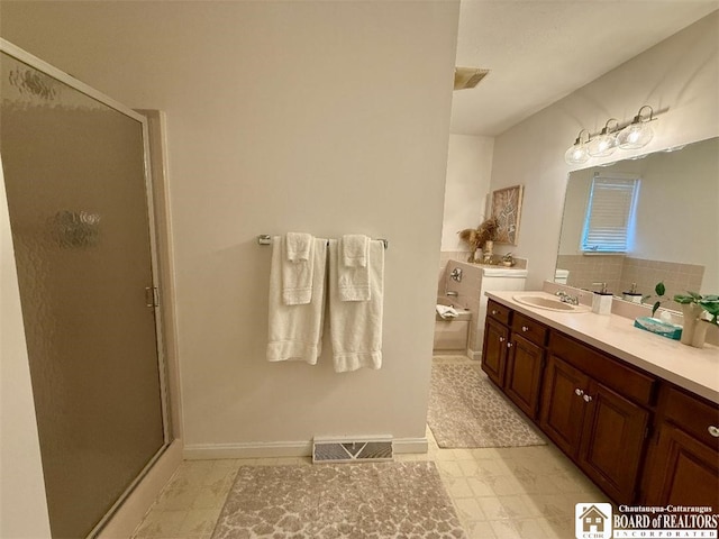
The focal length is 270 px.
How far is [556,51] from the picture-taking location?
1.80 m

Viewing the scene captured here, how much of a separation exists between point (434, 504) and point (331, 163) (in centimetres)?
177

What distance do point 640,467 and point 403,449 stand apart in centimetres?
109

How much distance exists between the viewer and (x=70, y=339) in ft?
3.31

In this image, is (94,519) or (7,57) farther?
(94,519)

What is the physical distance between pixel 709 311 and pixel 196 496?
262cm

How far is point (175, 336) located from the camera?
4.84 ft

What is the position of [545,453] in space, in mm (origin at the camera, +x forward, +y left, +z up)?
(1709, -1160, -1146)

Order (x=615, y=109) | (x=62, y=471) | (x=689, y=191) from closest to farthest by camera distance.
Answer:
(x=62, y=471) → (x=689, y=191) → (x=615, y=109)

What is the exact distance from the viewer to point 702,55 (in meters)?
1.46

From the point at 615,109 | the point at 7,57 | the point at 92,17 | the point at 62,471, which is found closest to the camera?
the point at 7,57

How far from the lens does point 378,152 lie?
141 centimetres

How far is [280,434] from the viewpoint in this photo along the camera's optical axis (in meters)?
1.60

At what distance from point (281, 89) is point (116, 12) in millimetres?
809

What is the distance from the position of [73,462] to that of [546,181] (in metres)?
3.56

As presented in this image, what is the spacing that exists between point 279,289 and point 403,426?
3.65ft

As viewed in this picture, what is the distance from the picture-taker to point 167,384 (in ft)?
4.98

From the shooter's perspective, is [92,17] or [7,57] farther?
[92,17]

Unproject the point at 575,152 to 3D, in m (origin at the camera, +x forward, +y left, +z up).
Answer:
(2.13, -1.68, 0.91)

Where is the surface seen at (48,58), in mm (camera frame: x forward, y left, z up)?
(1275, 1446, 981)

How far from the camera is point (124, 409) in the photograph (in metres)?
1.26

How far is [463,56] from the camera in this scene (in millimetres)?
1906

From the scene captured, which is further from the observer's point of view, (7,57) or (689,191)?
(689,191)
